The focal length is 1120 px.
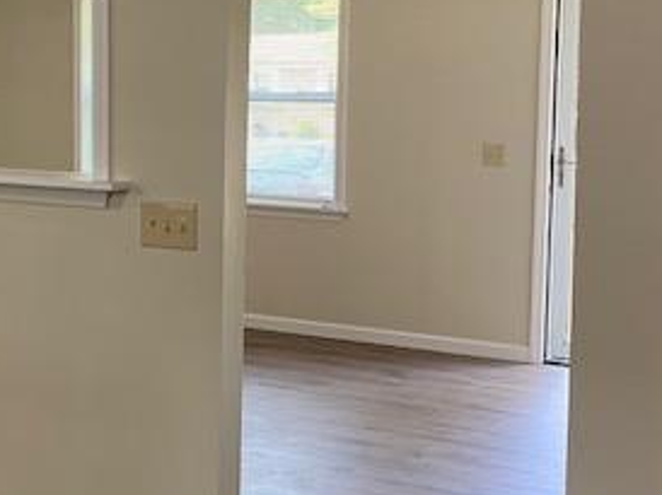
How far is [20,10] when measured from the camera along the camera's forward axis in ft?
23.9

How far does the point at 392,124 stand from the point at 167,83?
3612mm

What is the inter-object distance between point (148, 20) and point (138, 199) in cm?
47

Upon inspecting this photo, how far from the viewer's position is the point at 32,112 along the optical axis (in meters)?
7.35

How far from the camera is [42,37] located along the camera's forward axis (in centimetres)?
725

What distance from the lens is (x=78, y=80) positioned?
7.18 metres

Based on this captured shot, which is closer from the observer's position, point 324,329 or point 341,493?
point 341,493

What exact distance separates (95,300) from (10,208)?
37cm

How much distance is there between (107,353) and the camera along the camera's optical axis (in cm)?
300

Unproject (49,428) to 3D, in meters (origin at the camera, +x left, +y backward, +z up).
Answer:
(0.79, -3.11, -0.51)

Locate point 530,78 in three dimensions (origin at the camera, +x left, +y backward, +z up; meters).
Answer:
(-1.04, -6.01, 0.90)

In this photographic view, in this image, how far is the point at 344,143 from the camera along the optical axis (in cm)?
651

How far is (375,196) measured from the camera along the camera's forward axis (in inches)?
254

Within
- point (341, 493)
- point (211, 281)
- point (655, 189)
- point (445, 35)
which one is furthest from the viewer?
point (445, 35)

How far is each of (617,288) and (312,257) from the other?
168 inches

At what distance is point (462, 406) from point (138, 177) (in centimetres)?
274

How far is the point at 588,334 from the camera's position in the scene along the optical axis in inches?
98.5

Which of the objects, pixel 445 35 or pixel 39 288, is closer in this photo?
pixel 39 288

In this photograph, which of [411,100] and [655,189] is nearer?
[655,189]

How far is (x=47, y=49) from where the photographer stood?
7254mm

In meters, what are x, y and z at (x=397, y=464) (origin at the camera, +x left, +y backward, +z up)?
(-0.25, -4.43, -0.83)

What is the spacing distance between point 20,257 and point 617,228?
1.60 metres

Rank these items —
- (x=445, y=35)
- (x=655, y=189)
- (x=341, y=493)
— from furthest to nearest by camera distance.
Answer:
1. (x=445, y=35)
2. (x=341, y=493)
3. (x=655, y=189)
